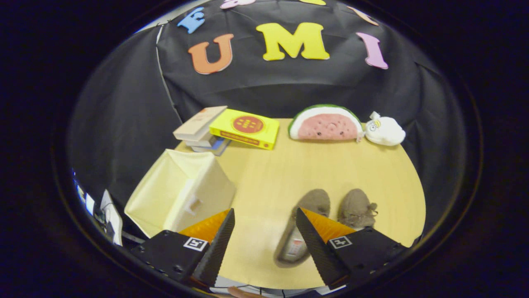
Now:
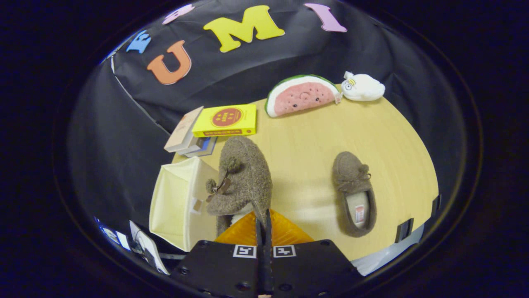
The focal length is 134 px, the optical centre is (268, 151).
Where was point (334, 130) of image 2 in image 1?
[349, 166]
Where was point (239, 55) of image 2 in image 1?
[279, 67]
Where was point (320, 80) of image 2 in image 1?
[349, 115]
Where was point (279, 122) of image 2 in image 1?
[298, 145]
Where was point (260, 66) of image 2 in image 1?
[296, 85]
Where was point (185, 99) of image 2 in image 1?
[211, 93]
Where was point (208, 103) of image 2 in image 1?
[232, 105]
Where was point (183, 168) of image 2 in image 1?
[189, 160]
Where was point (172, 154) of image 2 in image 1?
[178, 141]
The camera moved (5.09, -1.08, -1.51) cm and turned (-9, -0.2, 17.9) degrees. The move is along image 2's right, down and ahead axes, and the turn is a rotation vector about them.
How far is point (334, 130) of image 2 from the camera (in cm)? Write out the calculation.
Same point in image 1: (349, 166)
Lens distortion: too large to triangulate
Estimated depth ~ 40.7 cm
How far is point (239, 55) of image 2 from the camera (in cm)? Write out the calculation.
Same point in image 1: (279, 67)
Lens distortion: too large to triangulate
Estimated depth ~ 51.7 cm
